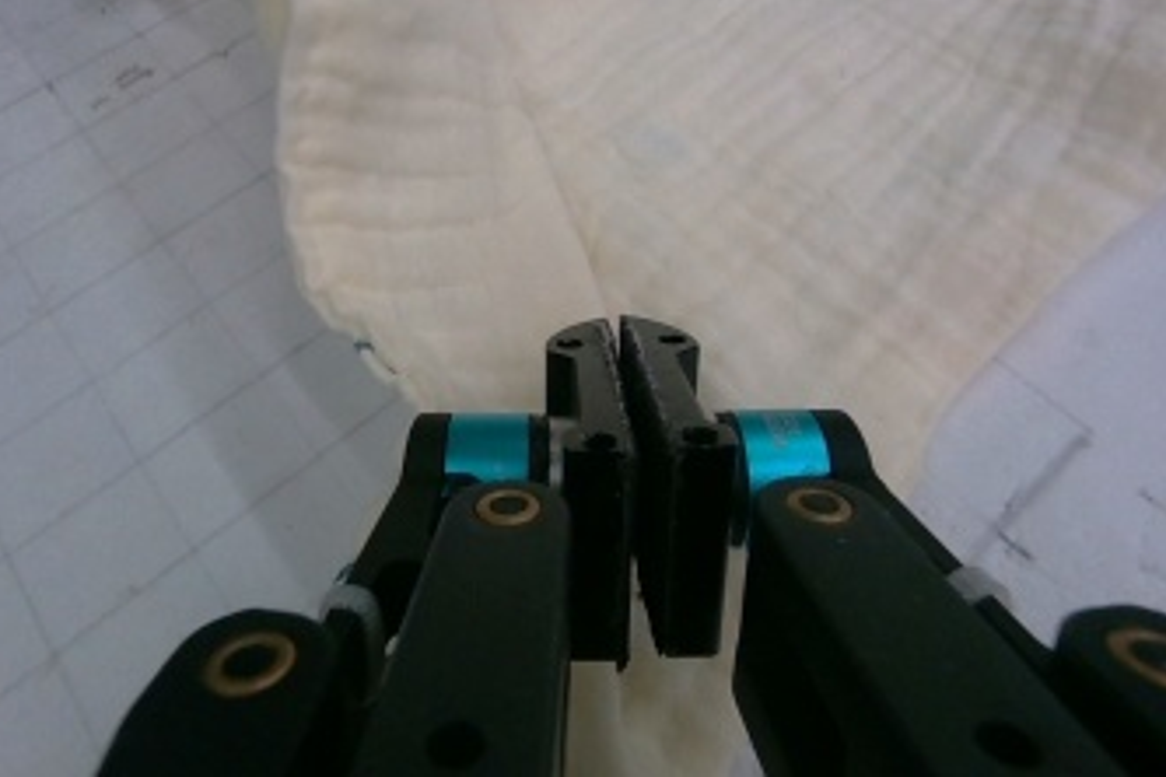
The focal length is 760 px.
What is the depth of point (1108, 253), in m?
0.131
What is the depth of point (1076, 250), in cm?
13.2
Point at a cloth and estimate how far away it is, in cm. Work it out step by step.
Position in the image: (796, 145)
Edges: (288, 215), (1136, 215)
Size in pixels = 1136 - 288 = 848 px
True size ≈ 15.1 cm
Distance = focal length × true size / size in pixels = 760 × 15.1 / 848 = 13.5 cm
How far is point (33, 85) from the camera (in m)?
0.170
